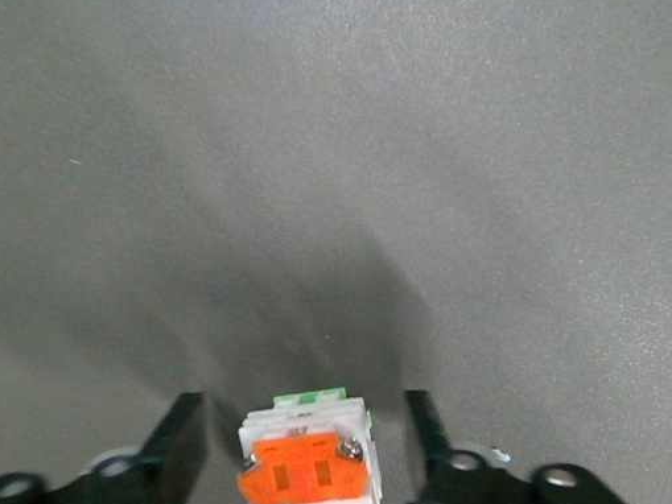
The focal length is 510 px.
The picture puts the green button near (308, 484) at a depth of 14.1 cm.
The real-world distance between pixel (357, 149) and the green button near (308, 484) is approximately 9.6 cm.
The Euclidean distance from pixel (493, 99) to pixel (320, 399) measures 10.4 cm.
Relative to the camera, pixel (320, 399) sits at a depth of 16.0 cm.
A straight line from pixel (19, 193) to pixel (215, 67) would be 7.7 cm long.
